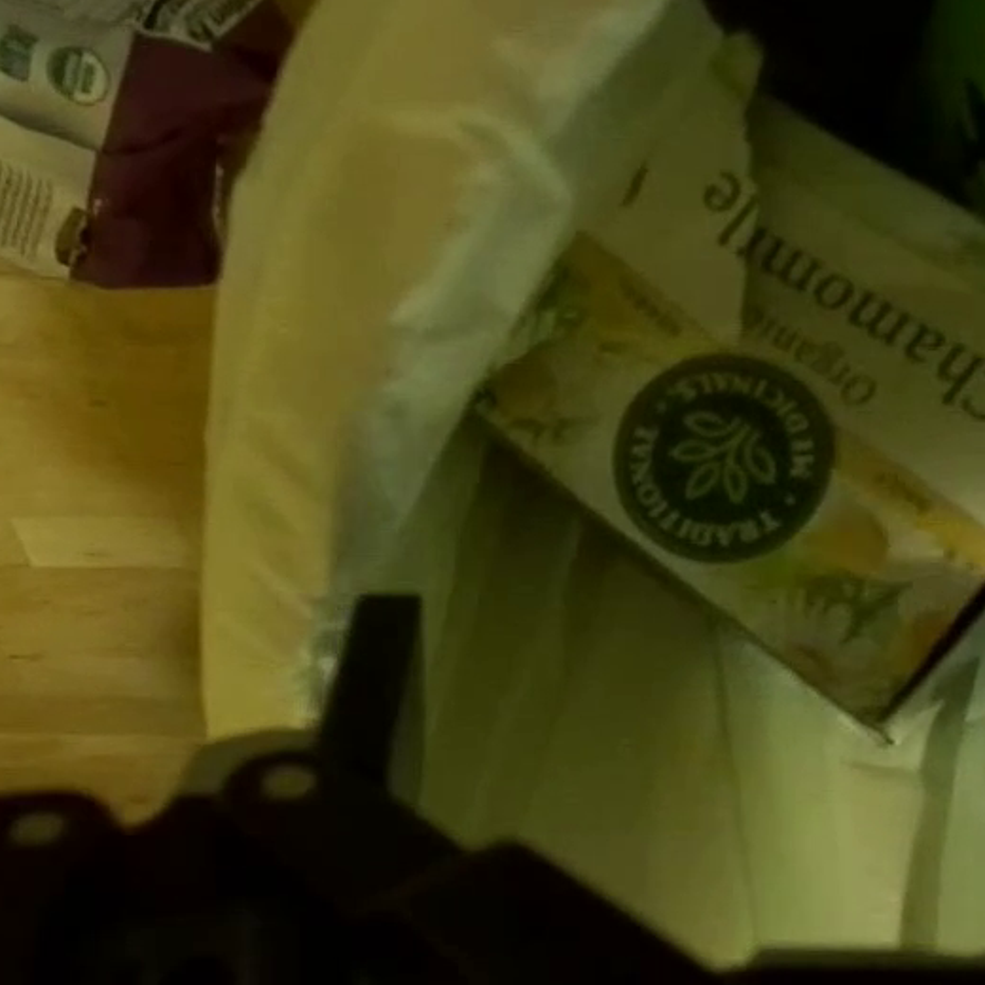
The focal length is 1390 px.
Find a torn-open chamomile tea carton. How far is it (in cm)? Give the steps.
Position in the image: (817, 379)
Edges: (663, 569), (944, 200)
Span in pixels = √((944 - 663)² + (569 - 200)²) = 464 px
Physical span ≈ 6.7 cm
Depth = focal length × physical span / span in pixels = 1390 × 6.7 / 464 = 20.1 cm
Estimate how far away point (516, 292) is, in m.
0.130
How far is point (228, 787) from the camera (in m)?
0.114
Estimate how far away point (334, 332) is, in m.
0.130
